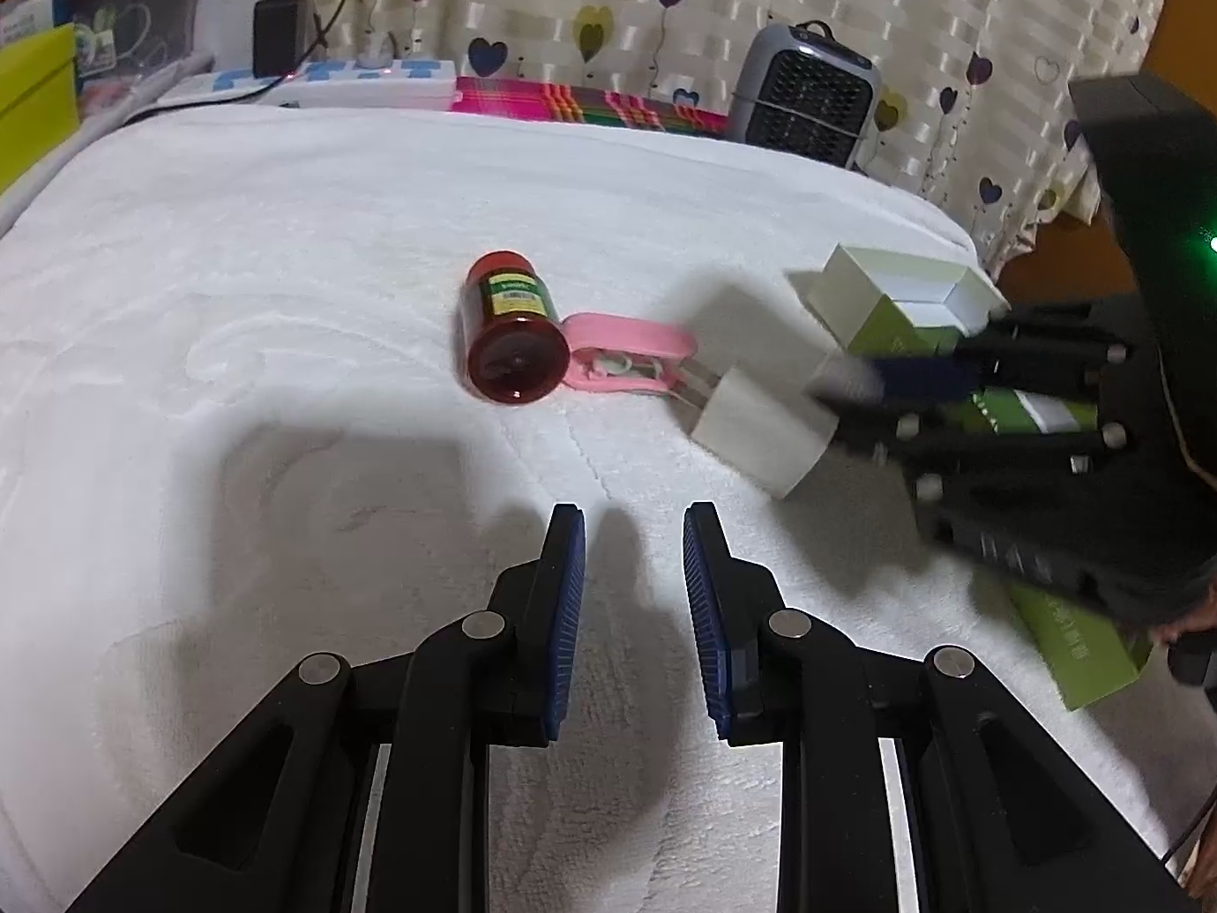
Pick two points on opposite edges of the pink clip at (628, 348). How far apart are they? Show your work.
Actual size ≈ 2.5 cm
Edge pixels: (628, 390), (629, 317)
Size in the image = sqrt((629 - 628)^2 + (390 - 317)^2) = 73 px
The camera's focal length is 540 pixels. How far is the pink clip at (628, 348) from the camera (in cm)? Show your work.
Depth = focal length * actual size / size in the image = 540 * 2.5 / 73 = 18.5 cm
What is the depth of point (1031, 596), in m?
0.157
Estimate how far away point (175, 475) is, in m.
0.115
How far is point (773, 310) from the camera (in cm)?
25.6
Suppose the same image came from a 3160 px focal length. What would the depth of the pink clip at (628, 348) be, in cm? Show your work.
Depth = focal length * actual size / size in the image = 3160 * 2.5 / 73 = 108.2 cm
